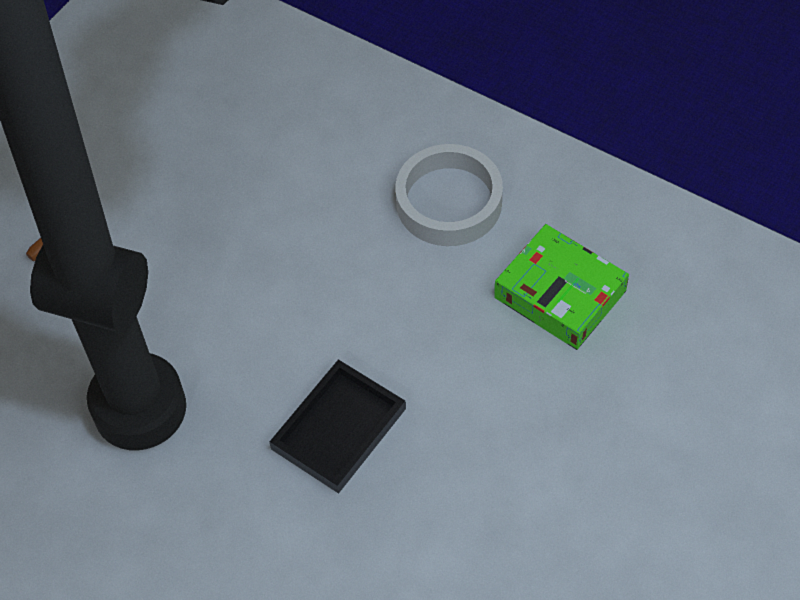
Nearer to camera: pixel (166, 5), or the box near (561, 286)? the box near (561, 286)
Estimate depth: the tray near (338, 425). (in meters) 1.20 meters
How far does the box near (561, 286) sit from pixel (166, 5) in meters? 0.51 meters
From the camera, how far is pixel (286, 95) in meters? 1.39 meters
